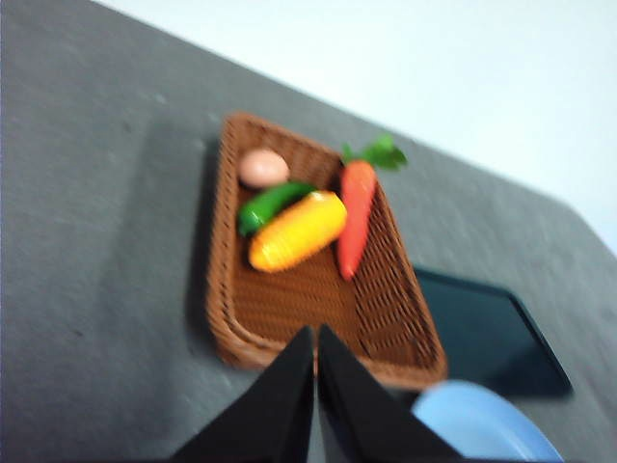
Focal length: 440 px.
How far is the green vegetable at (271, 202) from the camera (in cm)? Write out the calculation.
True size: about 2.8 cm
Opposite edges: (263, 191), (279, 213)
Size in the image = sqrt((279 - 263)^2 + (213 - 191)^2) = 27 px
Distance = focal length * true size / size in the image = 440 * 2.8 / 27 = 45.6 cm
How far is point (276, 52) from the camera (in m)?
0.727
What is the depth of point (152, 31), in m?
0.658
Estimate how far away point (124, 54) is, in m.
0.571
